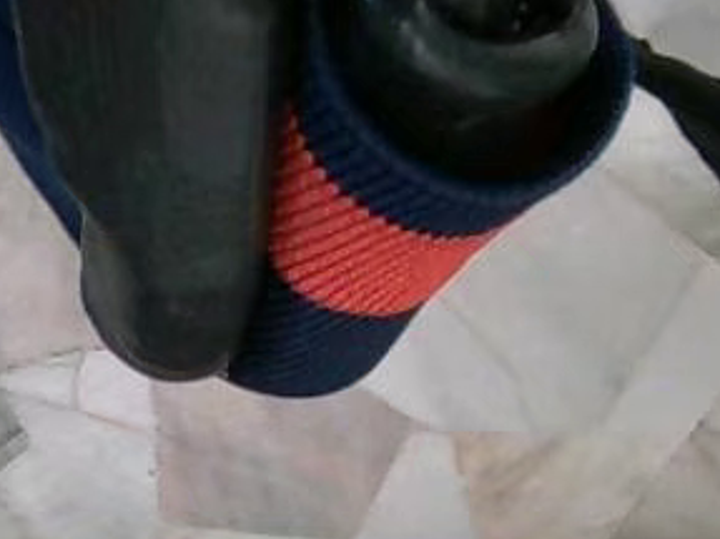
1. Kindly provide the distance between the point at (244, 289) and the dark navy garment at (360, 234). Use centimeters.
1.1 centimeters
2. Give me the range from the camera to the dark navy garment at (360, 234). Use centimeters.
7.0 centimeters
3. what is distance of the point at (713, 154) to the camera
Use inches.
27.3 inches
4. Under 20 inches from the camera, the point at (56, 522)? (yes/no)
no
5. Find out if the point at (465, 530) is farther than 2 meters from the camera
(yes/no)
no
